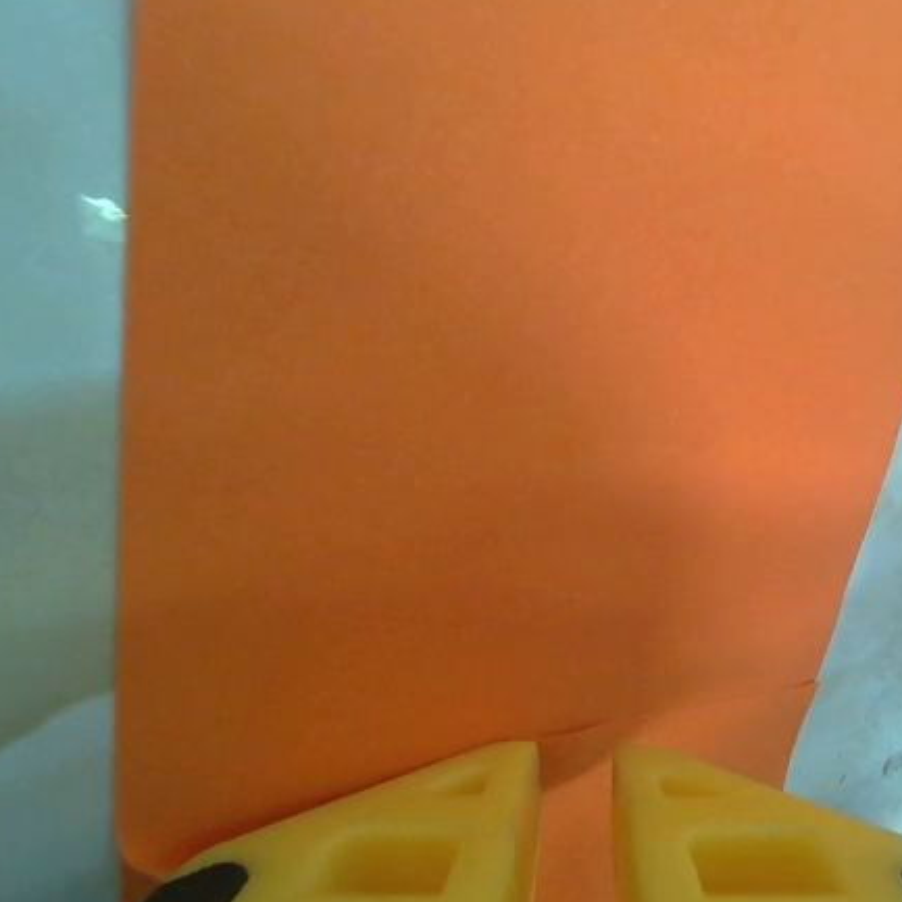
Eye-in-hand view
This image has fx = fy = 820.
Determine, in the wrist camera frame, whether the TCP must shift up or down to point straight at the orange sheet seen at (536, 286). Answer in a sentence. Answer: From the wrist cam's viewpoint, getting the tool on the orange sheet means going up.
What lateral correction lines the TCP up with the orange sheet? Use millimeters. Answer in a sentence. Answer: The side-to-side move that centers the gripper on the orange sheet is 4 mm to the left.
